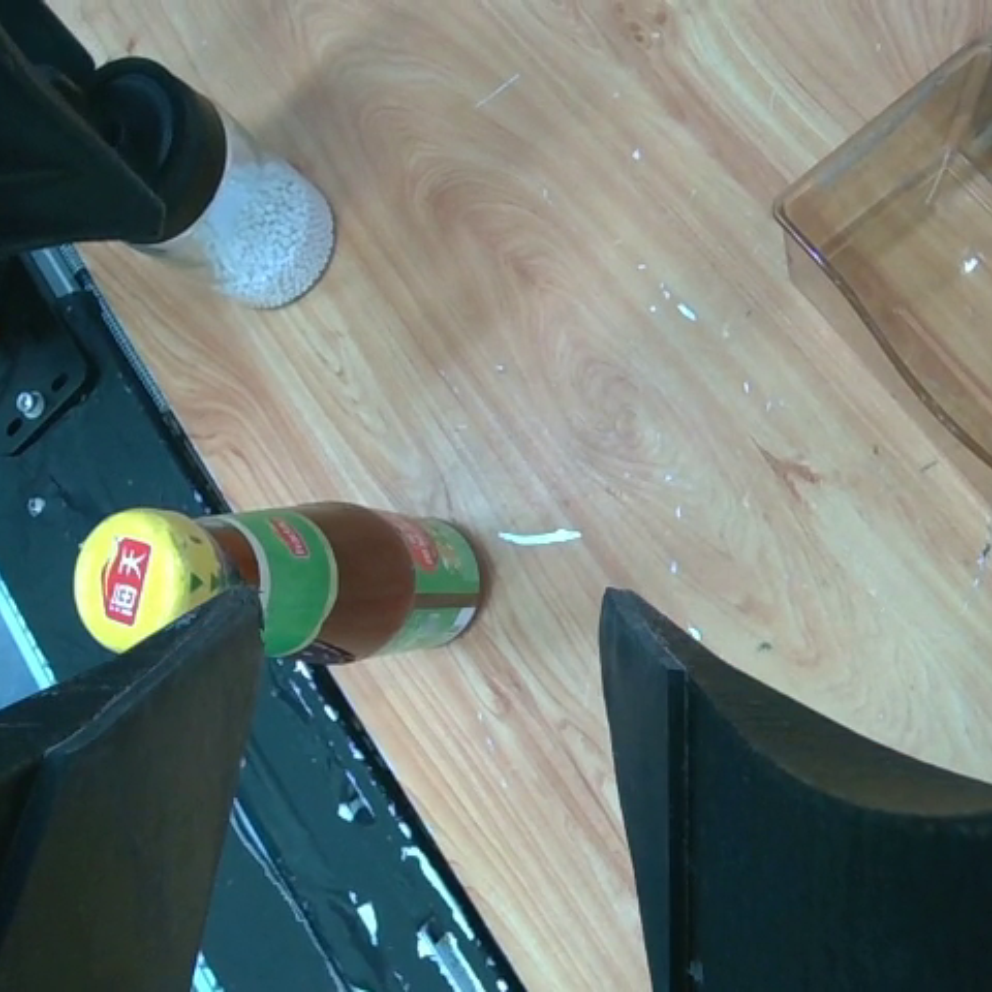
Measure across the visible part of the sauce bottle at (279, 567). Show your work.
True span ~ 3.9 cm
Endpoints: (279, 511), (279, 656)
Span in pixels = 656 - 511 = 145 px
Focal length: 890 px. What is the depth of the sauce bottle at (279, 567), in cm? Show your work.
Distance = focal length * true span / span in pixels = 890 * 3.9 / 145 = 23.9 cm
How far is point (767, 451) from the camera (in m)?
0.336
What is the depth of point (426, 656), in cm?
37.5
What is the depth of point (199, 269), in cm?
36.9
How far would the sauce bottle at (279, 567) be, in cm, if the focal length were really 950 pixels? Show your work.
Distance = focal length * true span / span in pixels = 950 * 3.9 / 145 = 25.6 cm
